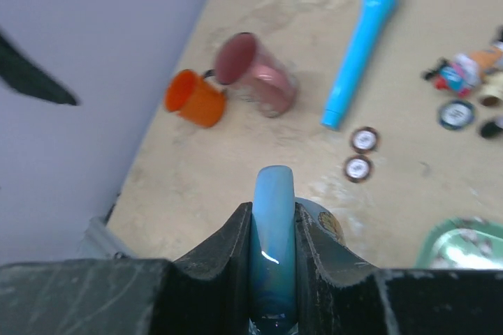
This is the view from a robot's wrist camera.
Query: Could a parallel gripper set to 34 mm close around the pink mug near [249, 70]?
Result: no
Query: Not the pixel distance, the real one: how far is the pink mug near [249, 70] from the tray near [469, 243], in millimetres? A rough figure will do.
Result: Somewhere around 336 mm.
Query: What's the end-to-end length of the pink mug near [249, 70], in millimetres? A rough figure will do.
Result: I'd say 140 mm.
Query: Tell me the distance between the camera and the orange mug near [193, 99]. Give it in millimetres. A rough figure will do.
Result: Roughly 537 mm from the viewpoint.
